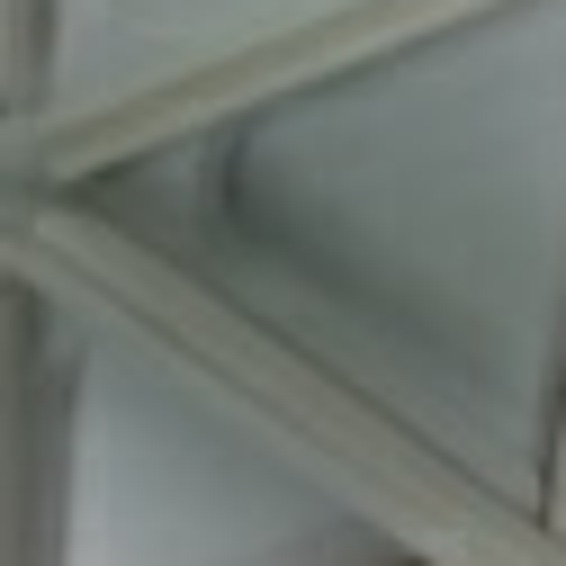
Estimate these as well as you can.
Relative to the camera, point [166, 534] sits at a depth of 0.193 m.
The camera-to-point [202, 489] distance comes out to 0.190 m.
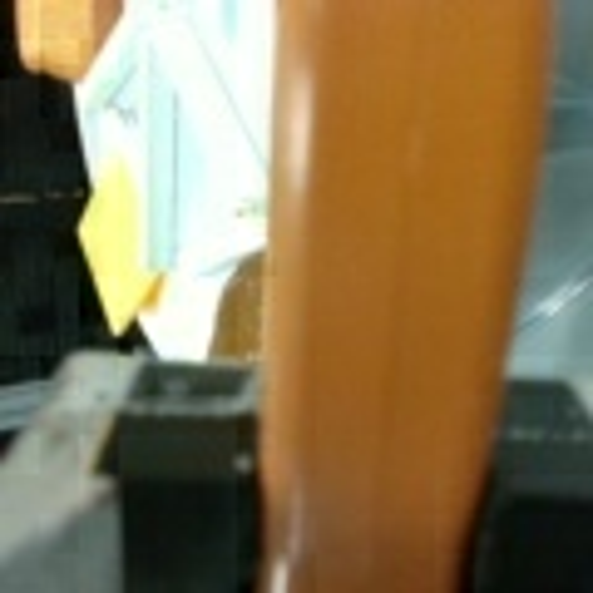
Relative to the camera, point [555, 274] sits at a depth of 0.248 m.
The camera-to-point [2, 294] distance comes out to 0.712 m.
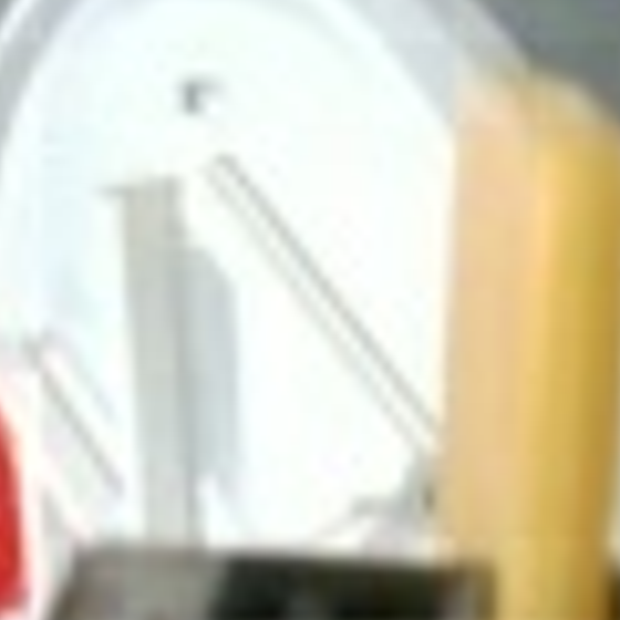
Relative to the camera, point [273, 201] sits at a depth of 0.283 m.
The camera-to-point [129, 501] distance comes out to 0.306 m.
